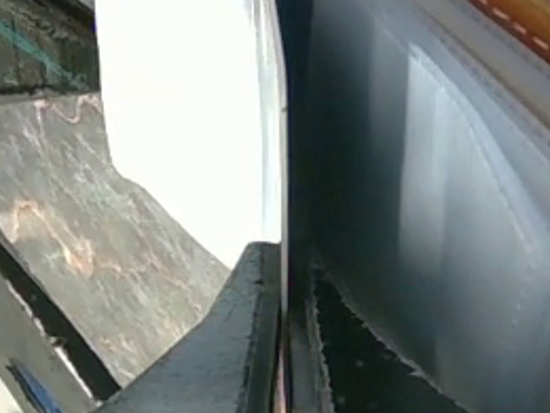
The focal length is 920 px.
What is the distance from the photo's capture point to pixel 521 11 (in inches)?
4.06

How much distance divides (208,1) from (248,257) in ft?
0.15

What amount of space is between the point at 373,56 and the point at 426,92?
10 mm

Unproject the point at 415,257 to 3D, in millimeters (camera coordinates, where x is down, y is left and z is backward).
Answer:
(7, -19, -123)

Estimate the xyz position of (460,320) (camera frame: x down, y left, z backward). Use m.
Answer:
(0.015, -0.024, -0.119)

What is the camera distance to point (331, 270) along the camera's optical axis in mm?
140

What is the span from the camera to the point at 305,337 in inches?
4.03

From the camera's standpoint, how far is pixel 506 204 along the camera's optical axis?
0.348 feet

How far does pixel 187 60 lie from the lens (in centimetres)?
16.6

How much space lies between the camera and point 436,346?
4.87 inches

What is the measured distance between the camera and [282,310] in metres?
0.11

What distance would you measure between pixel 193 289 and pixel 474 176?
5.33 inches

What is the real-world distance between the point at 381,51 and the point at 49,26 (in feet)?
0.33

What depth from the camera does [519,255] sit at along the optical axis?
106 millimetres

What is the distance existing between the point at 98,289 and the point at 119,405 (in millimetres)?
225

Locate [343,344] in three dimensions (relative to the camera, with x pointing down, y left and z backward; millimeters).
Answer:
(15, -7, -99)

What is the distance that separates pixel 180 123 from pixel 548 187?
3.58 inches

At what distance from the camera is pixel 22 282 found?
0.42 m
